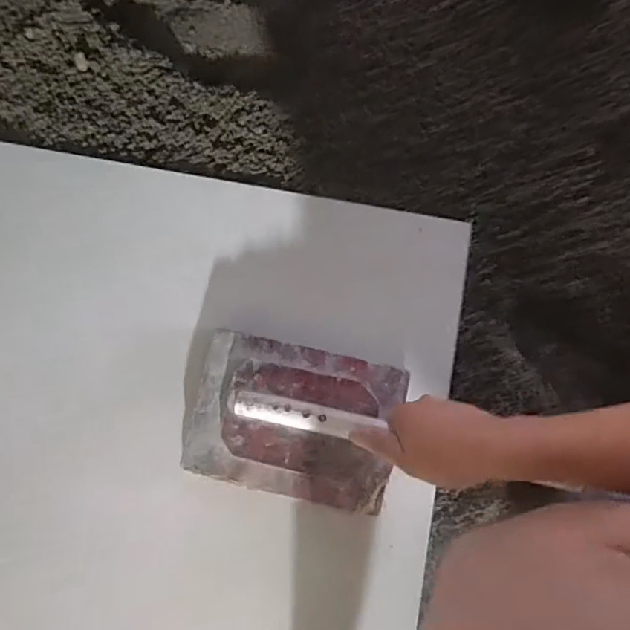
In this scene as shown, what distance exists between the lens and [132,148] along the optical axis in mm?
644

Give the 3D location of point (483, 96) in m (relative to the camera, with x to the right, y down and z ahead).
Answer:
(0.209, -0.272, 0.617)

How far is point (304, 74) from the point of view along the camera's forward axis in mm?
646

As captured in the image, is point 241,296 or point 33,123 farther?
point 33,123

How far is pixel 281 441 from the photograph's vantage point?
507 mm

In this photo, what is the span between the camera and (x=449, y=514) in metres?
0.550

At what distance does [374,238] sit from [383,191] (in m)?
0.060

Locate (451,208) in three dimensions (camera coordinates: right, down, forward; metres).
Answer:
(0.168, -0.131, 0.613)

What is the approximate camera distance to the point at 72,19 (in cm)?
66.4

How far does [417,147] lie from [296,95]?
0.171m

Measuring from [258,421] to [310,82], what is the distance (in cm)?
43.6

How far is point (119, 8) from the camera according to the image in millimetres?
704

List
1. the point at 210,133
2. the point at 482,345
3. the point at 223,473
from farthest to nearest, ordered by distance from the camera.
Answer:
the point at 210,133, the point at 482,345, the point at 223,473

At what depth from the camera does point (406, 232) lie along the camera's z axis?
610 millimetres

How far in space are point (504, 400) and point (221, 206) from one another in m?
0.405

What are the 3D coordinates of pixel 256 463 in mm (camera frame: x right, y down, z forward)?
(-60, 153, 511)

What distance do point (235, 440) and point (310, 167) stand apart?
13.78 inches

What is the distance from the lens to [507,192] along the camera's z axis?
1.984ft

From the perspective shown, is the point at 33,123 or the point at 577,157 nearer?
the point at 577,157

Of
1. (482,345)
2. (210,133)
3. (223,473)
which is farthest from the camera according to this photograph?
(210,133)

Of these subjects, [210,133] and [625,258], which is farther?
[210,133]

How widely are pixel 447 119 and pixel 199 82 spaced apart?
1.063 feet

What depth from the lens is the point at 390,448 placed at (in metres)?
0.449
